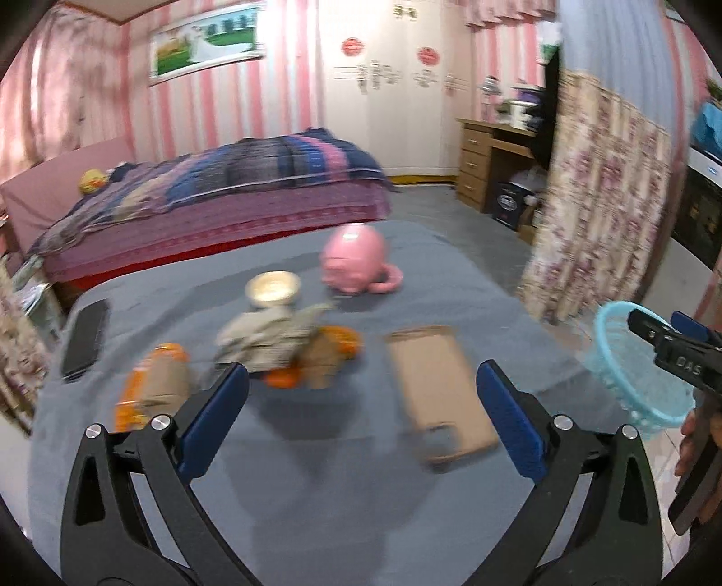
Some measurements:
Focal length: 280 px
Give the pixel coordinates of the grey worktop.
x=316, y=496
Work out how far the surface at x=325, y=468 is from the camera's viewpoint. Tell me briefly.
Somewhere near 7.1 in.
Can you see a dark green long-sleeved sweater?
No.
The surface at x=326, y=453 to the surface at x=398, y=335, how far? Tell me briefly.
It comes to 5.8 in.
